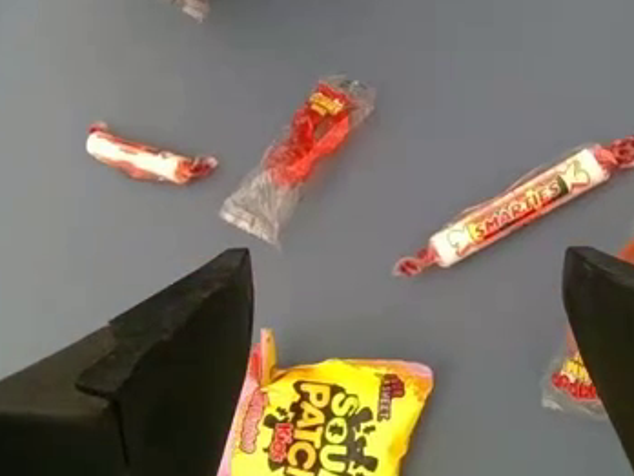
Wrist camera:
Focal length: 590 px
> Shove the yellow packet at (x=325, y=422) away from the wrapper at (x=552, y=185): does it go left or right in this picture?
left
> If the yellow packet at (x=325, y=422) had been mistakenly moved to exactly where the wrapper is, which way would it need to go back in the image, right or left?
left
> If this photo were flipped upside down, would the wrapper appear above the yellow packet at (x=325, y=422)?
no
